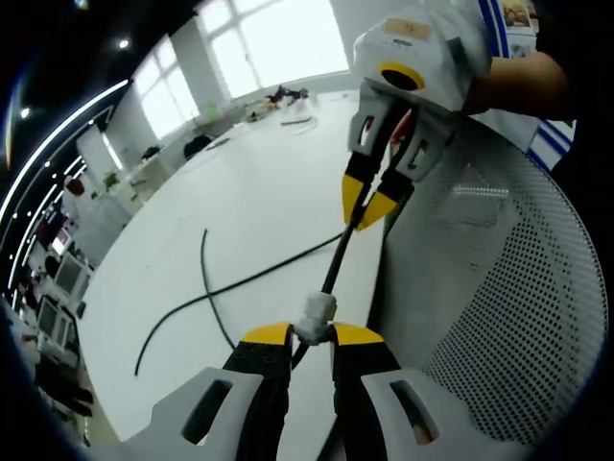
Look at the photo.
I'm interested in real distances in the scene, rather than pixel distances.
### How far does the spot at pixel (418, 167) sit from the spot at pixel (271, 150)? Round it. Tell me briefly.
Straight line: 70 cm.

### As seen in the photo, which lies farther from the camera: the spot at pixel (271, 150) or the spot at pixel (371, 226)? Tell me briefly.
The spot at pixel (271, 150), by depth.

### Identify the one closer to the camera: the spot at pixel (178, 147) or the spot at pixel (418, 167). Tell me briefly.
Going with the spot at pixel (418, 167).

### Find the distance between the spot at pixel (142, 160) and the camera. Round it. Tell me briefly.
Roughly 223 cm from the viewpoint.

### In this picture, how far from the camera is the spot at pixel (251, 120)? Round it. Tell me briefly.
Close to 126 cm.

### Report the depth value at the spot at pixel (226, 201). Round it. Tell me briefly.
About 54 cm from the camera.

